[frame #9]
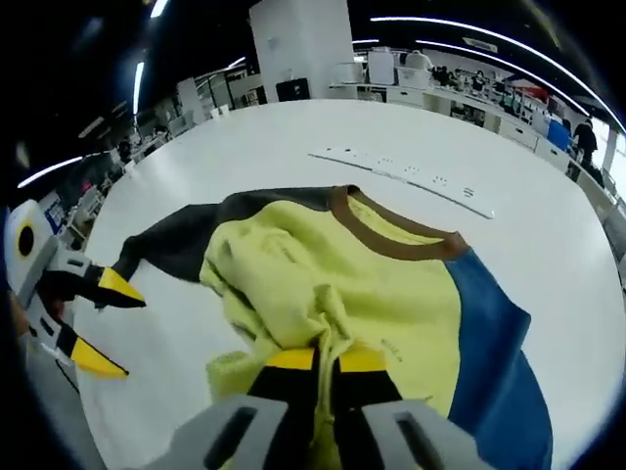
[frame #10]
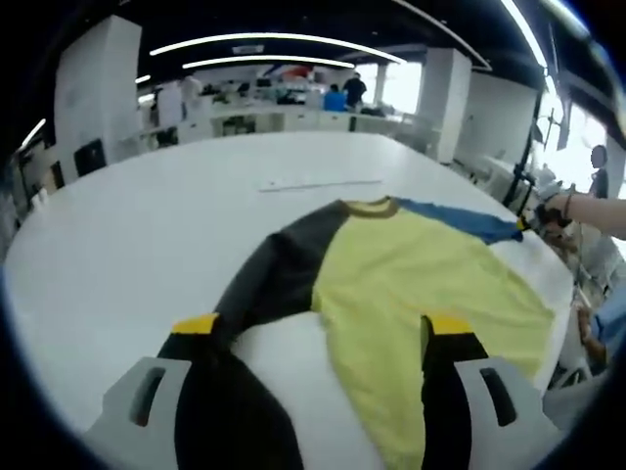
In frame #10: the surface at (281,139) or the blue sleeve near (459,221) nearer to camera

blue sleeve near (459,221)

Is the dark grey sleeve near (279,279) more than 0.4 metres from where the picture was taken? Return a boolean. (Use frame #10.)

False

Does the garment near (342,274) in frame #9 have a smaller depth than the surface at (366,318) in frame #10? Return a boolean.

True

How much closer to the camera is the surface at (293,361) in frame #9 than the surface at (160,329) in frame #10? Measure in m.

0.067

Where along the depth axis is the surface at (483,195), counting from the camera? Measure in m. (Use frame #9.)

0.215

